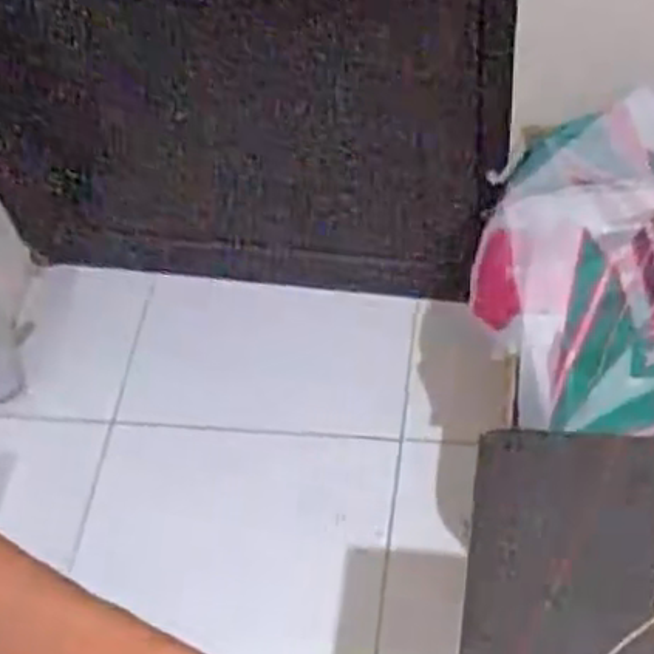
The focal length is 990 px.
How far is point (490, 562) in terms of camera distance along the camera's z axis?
705mm

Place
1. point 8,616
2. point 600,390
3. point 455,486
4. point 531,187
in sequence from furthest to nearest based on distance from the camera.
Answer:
point 455,486, point 531,187, point 600,390, point 8,616

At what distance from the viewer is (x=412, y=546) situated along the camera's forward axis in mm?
1600

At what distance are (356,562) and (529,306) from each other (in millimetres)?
625

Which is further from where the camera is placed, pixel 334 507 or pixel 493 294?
pixel 334 507

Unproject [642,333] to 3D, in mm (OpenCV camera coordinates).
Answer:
(371, 6, 1143)

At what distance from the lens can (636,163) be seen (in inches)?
52.09

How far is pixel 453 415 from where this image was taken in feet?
5.499

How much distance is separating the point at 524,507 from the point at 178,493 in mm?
1083

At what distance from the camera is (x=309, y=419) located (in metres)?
1.723

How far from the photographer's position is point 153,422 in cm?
174.7

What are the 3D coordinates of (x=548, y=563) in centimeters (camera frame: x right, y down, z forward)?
(16.3, 17.4, 70.5)

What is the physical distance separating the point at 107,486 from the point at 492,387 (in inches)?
27.01

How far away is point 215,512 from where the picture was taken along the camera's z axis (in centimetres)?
170.2

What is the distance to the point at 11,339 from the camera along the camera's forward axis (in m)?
1.708

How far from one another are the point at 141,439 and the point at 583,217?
87.8 centimetres

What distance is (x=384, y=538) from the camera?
1617 mm

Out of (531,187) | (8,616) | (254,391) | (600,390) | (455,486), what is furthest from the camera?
(254,391)

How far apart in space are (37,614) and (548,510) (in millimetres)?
422

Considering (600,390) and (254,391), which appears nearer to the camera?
(600,390)

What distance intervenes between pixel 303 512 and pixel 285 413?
0.599ft

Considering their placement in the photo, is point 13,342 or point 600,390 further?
point 13,342

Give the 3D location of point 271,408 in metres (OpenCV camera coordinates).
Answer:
(-0.098, 0.146, 1.755)
